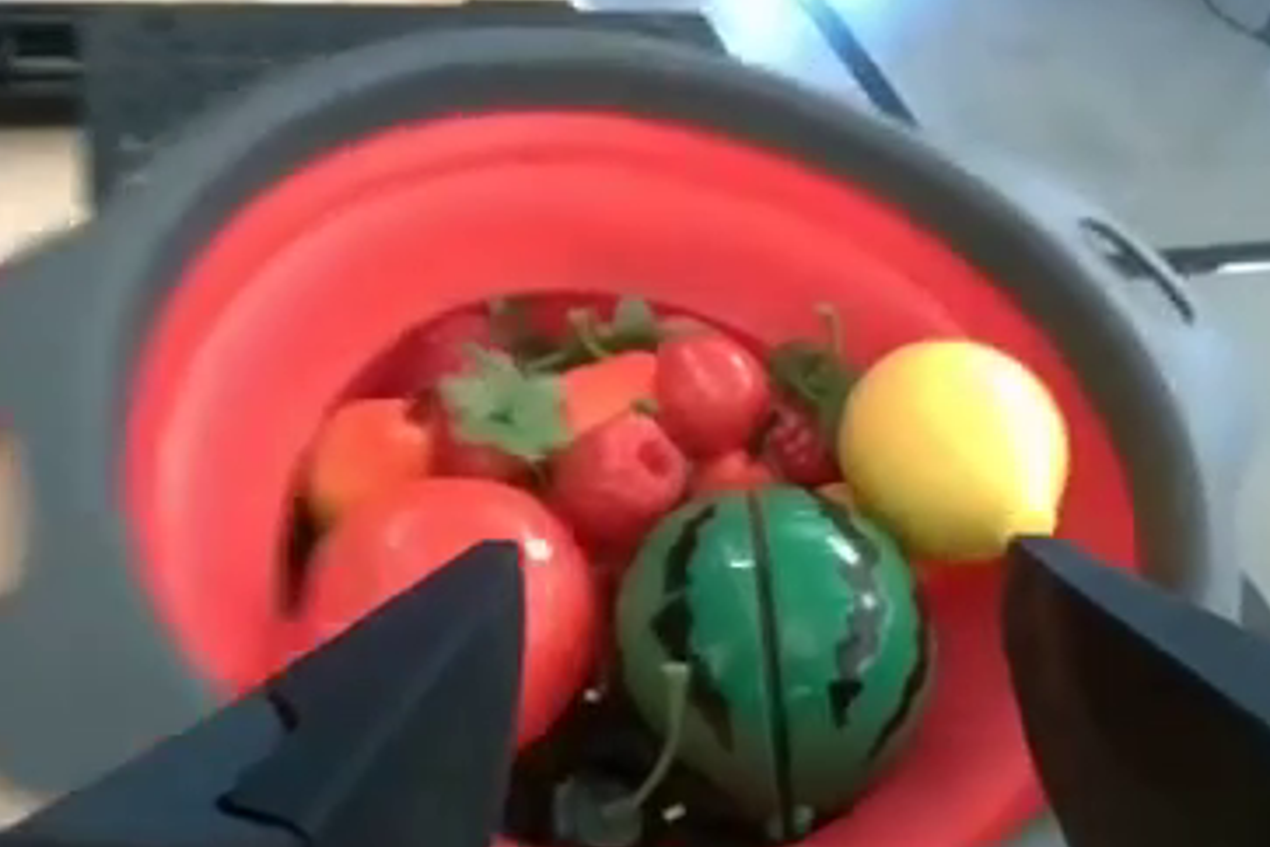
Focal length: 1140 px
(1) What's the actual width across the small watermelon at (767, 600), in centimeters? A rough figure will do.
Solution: 5
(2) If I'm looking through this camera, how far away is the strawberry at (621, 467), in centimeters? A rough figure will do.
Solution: 21
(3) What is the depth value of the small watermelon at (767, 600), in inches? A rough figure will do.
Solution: 7
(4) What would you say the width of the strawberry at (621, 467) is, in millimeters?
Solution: 24
